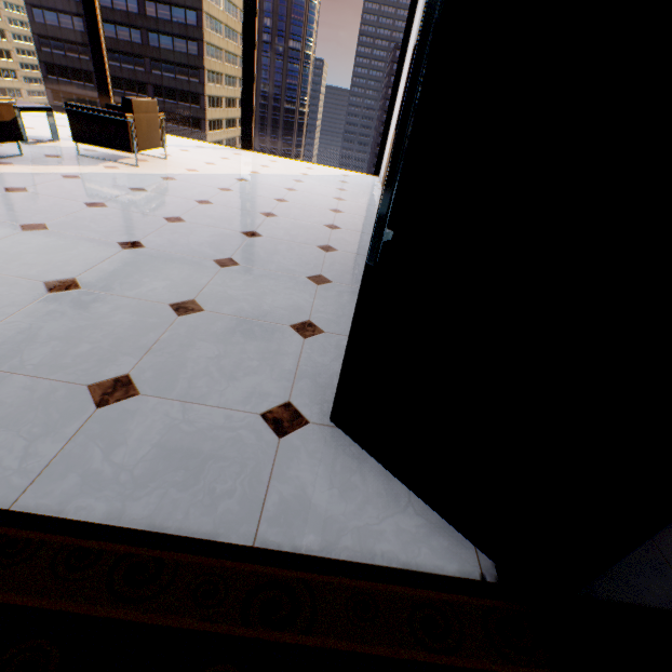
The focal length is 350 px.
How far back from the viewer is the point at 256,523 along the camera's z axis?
114cm

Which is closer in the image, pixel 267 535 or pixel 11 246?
pixel 267 535

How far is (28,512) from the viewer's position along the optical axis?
1.05 metres

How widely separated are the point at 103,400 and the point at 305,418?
2.79 ft

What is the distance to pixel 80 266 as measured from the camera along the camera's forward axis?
2.32m

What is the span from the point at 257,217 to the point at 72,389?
9.33 ft

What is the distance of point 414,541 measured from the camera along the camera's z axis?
3.88ft

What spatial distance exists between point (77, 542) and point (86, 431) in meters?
0.44

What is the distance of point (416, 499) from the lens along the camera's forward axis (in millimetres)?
1317

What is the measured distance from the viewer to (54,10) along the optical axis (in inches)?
2025

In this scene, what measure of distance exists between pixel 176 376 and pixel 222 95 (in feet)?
255

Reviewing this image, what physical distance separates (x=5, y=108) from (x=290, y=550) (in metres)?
5.59

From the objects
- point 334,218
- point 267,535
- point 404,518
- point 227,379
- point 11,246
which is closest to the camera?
point 267,535

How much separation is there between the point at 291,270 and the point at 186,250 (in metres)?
0.87

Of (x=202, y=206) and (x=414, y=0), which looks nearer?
(x=202, y=206)

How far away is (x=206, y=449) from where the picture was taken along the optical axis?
1.34 m

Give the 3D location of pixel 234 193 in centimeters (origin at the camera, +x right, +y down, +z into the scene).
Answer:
(-132, -185, 450)

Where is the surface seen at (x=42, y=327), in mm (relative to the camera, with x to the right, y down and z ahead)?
(-1489, -42, 1754)

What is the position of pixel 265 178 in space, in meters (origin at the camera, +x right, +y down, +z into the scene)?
(-1.14, -2.54, 5.58)

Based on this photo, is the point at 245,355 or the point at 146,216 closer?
the point at 245,355

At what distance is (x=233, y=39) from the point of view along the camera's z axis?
208 feet

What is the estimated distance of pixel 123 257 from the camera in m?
2.53

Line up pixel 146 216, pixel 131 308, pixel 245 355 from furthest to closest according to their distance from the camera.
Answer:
pixel 146 216
pixel 131 308
pixel 245 355
